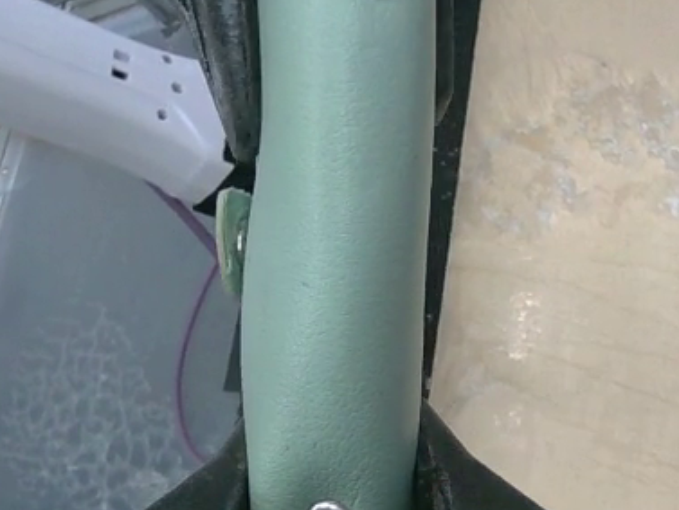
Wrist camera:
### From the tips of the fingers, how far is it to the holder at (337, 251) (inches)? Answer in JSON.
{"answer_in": 2.3}

